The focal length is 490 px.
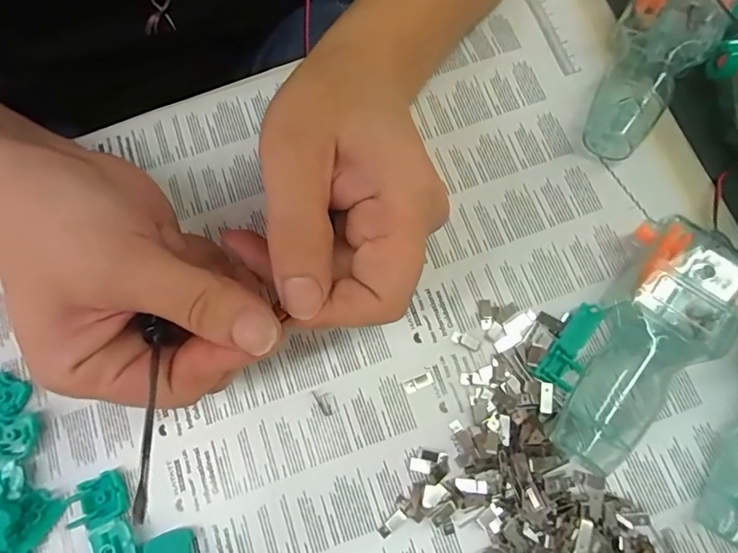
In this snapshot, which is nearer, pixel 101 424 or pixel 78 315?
pixel 78 315

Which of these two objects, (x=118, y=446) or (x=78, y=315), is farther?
(x=118, y=446)

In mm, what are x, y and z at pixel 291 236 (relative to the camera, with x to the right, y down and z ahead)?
(-27, -14, 175)

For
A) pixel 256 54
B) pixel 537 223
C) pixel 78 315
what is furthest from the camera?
pixel 256 54

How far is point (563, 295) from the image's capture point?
0.800 ft

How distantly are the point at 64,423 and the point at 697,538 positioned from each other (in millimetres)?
297

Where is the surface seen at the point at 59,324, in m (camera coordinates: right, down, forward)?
(-0.107, 0.017, 0.174)

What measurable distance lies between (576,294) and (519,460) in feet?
0.28

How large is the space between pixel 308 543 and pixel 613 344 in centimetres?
16.7

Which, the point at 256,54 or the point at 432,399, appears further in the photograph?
the point at 256,54

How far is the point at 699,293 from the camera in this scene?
0.703ft

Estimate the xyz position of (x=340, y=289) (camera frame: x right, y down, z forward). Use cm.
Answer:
(-1.1, 0.5, 18.4)

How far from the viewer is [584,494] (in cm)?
21.5

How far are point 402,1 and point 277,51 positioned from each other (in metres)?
0.16

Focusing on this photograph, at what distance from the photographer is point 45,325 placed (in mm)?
176

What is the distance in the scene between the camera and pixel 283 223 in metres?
0.18

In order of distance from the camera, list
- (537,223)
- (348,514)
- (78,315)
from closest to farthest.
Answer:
(78,315) → (348,514) → (537,223)

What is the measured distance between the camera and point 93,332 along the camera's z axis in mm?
178

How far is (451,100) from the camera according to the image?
0.27 metres

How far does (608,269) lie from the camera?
246mm

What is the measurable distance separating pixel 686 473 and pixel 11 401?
319 millimetres

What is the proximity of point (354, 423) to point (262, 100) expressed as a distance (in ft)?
0.60

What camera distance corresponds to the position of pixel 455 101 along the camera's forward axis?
0.895ft
